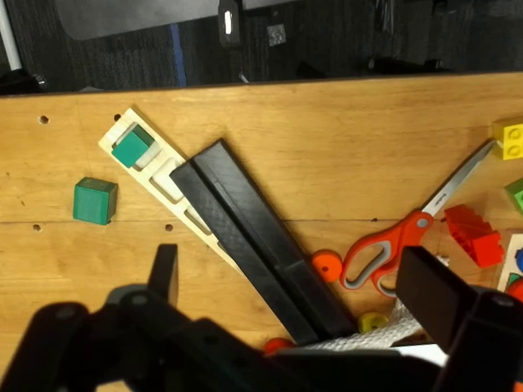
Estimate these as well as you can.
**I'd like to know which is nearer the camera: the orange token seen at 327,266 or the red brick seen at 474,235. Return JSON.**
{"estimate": "red brick"}

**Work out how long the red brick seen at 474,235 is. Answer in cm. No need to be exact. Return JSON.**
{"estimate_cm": 7}

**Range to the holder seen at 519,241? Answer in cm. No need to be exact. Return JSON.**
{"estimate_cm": 41}

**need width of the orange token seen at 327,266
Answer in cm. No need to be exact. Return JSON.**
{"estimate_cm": 3}

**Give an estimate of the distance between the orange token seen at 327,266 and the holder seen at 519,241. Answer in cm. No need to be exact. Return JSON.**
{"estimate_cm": 19}

